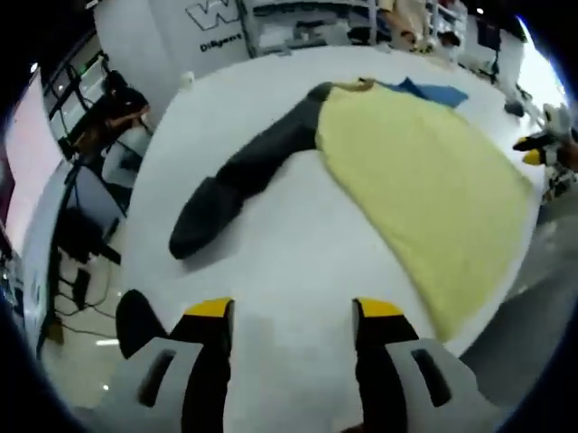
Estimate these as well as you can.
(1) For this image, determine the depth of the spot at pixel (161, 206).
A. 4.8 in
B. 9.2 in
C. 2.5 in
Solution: B
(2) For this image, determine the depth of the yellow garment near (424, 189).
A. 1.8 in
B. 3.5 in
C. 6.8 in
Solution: C
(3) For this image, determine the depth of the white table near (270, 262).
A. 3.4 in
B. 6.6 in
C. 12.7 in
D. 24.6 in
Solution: B
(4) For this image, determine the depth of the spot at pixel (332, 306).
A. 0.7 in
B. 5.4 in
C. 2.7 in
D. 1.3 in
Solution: B
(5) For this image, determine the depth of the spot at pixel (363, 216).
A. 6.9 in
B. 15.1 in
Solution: A
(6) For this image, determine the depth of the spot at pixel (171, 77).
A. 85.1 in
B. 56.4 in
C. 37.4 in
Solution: B
